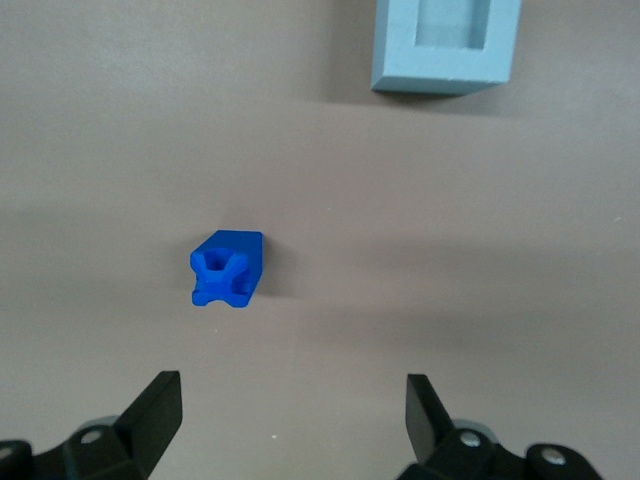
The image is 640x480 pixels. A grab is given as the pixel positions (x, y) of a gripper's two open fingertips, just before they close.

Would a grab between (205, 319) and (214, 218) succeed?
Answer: Yes

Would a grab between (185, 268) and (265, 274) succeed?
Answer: Yes

